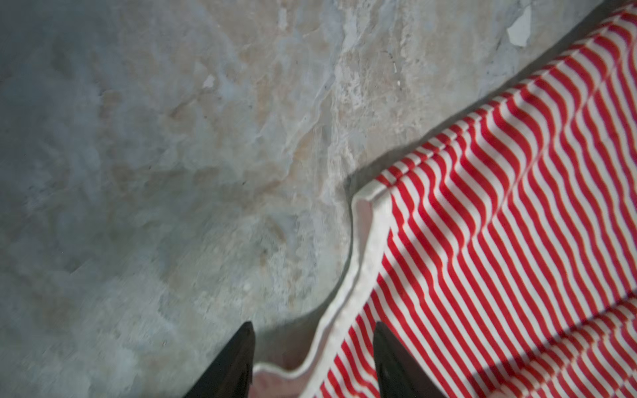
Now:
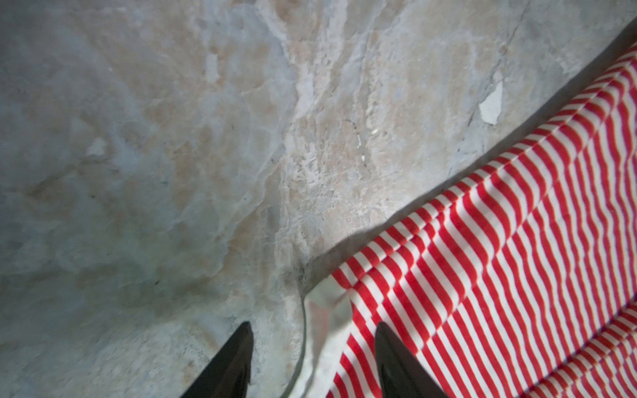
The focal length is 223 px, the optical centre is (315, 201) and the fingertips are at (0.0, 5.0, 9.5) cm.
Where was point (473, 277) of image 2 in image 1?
[506, 185]
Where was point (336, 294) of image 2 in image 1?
[378, 190]
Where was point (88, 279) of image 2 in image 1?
[201, 177]
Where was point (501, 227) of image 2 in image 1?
[533, 137]
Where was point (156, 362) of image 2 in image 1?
[242, 246]
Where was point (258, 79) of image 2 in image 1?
[315, 24]
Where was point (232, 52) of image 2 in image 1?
[297, 5]
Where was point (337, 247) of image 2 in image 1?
[378, 160]
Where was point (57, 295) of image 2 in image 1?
[182, 188]
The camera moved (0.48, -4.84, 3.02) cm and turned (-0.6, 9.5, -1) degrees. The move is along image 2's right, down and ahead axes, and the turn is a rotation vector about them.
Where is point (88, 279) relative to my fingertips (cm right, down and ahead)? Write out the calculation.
Same point in image 1: (201, 177)
Lens distortion: small
With the camera's turn undone = (201, 177) rotated by (0.6, -9.5, 1) degrees = (150, 169)
Shift in y = 169 - 279 = -110 px
Pixels from centre = 169 - 201 = -32 px
Depth = (focal length * move down - pixels from centre * move ahead) / shift = (223 * (-4.84) - (-32) * 3.02) / (-110) = (-1079.32 - (-96.64)) / (-110) = -982.68 / (-110) = 8.9 cm
Right of the camera ≈ -9.1 cm
Down from the camera ≈ 2.9 cm
From the fingertips = (right, down, depth) - fingertips = (-9.1, 2.9, 8.9) - (0.0, 5.0, 9.5) = (-9.1, -2.1, -0.6) cm
Would closing now pinch that exact spot? no
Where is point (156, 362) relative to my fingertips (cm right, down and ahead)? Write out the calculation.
Same point in image 1: (242, 246)
Lens distortion: small
With the camera's turn undone = (242, 246) rotated by (0.6, -9.5, 1) degrees = (198, 245)
Shift in y = 245 - 362 = -117 px
Pixels from centre = 245 - 201 = 44 px
Depth = (focal length * move down - pixels from centre * move ahead) / shift = (223 * (-4.84) - 44 * 3.02) / (-117) = (-1079.32 - 132.88) / (-117) = -1212.2 / (-117) = 10.4 cm
Right of the camera ≈ -7.4 cm
Down from the camera ≈ 7.0 cm
From the fingertips = (right, down, depth) - fingertips = (-7.4, 7.0, 10.4) - (0.0, 5.0, 9.5) = (-7.4, 2.0, 0.9) cm
Would closing now pinch that exact spot? no
